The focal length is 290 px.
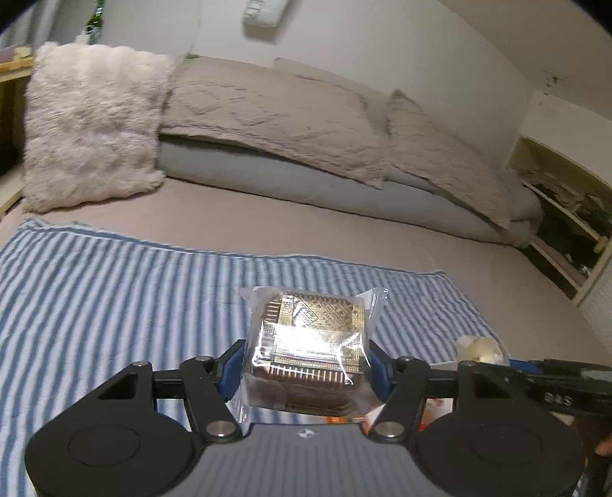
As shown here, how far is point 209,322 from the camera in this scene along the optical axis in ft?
1.21

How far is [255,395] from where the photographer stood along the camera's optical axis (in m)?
0.12

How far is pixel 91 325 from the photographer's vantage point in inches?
11.08

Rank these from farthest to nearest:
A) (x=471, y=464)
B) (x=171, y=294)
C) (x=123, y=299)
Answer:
(x=171, y=294)
(x=123, y=299)
(x=471, y=464)

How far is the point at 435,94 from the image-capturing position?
102.0 cm

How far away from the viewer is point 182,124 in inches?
23.79

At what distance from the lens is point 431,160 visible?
35.95 inches

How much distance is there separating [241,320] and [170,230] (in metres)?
0.27

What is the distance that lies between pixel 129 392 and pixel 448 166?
45.61 inches

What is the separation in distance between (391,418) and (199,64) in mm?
1049

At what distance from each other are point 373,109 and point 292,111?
1.665ft

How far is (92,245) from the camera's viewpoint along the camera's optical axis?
0.36 m

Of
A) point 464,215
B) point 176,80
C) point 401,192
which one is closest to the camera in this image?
point 176,80

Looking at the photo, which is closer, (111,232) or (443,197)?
(111,232)

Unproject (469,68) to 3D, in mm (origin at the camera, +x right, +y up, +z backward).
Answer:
(801, 1033, -930)

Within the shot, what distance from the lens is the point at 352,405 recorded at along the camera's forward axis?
0.12m

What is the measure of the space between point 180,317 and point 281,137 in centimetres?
58.3

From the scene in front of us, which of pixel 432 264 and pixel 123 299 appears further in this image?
pixel 432 264

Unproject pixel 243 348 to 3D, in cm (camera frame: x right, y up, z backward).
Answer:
(-2.9, -3.2, -12.9)

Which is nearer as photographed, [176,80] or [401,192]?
[176,80]

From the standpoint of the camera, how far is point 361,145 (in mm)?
813

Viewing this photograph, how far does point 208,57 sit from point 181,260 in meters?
0.85

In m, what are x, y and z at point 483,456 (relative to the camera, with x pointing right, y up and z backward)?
(0.038, -0.038, -0.044)
